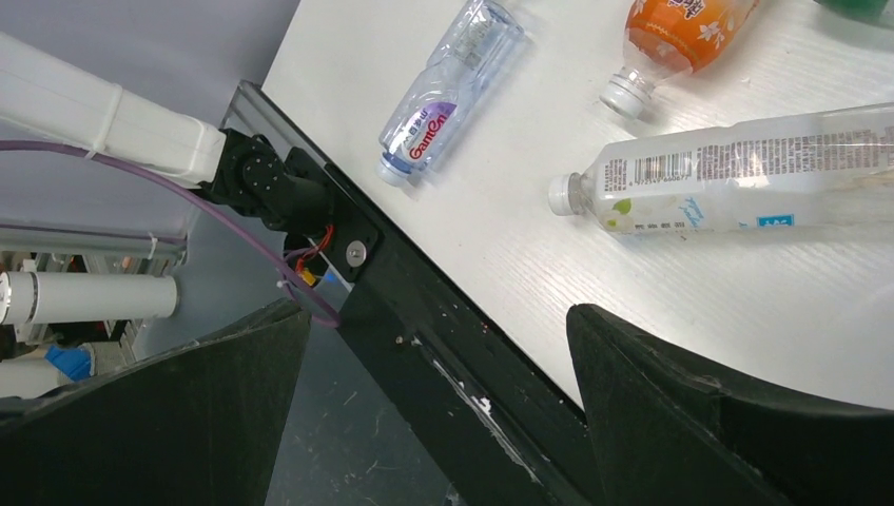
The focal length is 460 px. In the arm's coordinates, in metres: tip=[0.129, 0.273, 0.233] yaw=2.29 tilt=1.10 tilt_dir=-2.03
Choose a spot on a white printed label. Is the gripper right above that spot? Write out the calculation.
White printed label: pixel (738, 169)
Where the gripper would land: (626, 302)
Error right in the picture ≈ 0.077 m
Error up in the picture ≈ 0.072 m
Picture right, in the arm's axes = (cos(yaw), sin(yaw)) = (cos(2.29), sin(2.29)) = (-0.659, 0.752)
Picture up, in the arm's axes = (-sin(yaw), cos(yaw)) = (-0.752, -0.659)
Move = error right × picture right + error up × picture up = 0.077 × (-0.659, 0.752) + 0.072 × (-0.752, -0.659) = (-0.105, 0.010) m
Goal = tip + move = (0.129, 0.273) + (-0.105, 0.010) = (0.024, 0.283) m
Length of the move = √((-0.105)² + 0.010²) = 0.105 m
Lined up (within 0.02 m)? 0.105 ≥ 0.02, so no
